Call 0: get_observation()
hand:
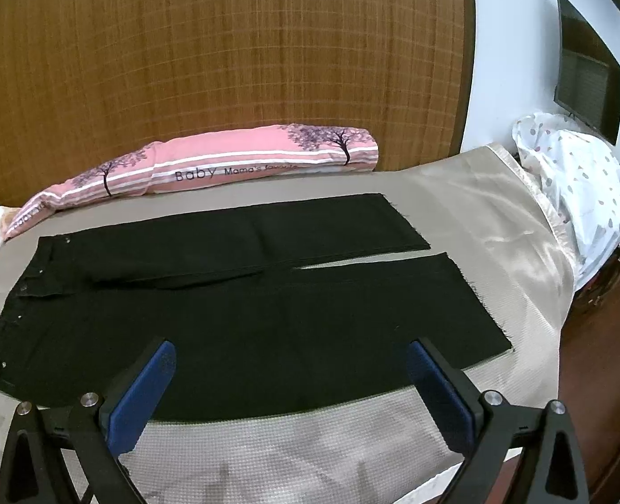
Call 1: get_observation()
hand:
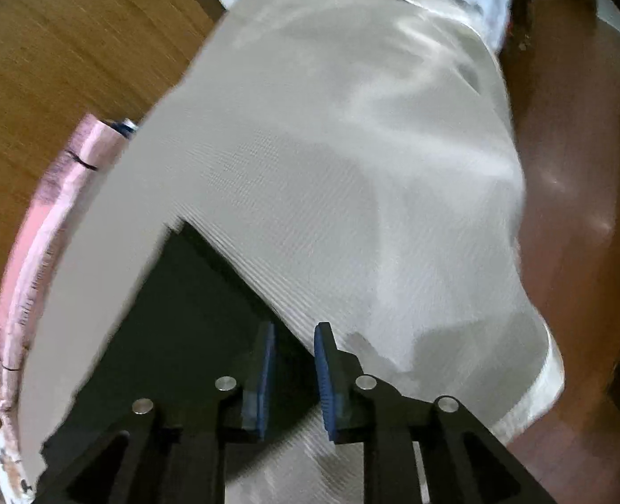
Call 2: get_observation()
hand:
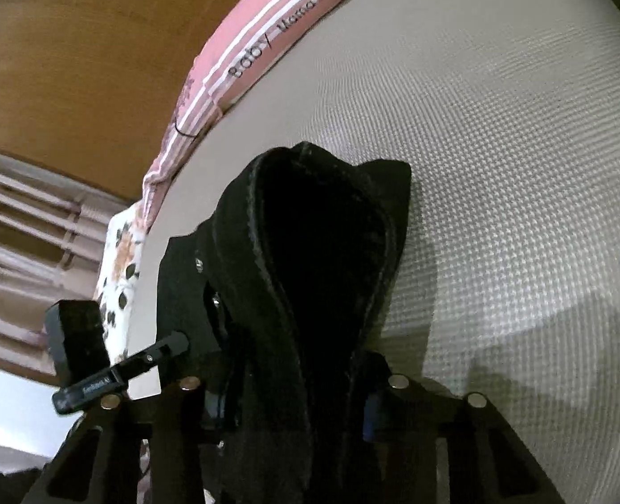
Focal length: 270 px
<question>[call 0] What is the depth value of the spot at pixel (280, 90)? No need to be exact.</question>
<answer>64 cm</answer>
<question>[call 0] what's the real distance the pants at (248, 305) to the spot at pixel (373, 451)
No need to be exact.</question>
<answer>22 cm</answer>
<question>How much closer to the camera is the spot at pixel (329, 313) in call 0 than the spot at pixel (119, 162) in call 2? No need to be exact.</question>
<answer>53 cm</answer>
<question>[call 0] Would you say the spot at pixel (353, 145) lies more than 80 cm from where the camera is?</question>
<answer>no</answer>
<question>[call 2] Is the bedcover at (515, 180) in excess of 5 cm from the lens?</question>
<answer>yes</answer>
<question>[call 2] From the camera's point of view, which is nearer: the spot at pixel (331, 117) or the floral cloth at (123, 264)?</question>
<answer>the spot at pixel (331, 117)</answer>
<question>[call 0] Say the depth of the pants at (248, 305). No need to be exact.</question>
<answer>32 cm</answer>
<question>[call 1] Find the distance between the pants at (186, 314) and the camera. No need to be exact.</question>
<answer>18 cm</answer>
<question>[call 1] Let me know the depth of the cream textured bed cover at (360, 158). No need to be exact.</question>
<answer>19 cm</answer>
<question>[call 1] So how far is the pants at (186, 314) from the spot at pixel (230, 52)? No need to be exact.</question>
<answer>50 cm</answer>
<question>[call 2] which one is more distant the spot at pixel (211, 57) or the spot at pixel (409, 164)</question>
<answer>the spot at pixel (211, 57)</answer>
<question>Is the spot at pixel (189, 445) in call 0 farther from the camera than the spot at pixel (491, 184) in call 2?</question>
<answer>yes</answer>
